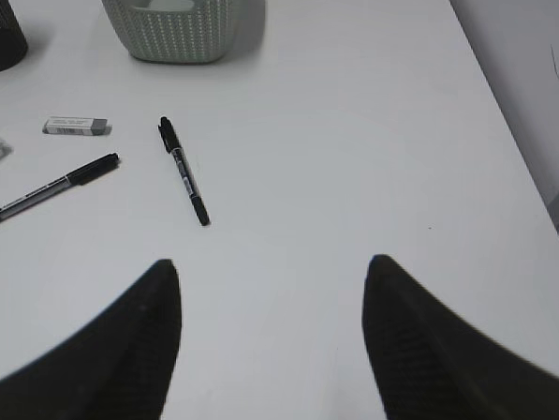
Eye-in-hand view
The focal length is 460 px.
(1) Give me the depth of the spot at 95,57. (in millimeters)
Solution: 532
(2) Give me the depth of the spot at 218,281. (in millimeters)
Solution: 368
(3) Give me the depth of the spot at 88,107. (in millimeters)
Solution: 484
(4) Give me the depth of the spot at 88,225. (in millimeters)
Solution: 397
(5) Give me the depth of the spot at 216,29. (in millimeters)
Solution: 491
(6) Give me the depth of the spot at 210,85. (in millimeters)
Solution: 508
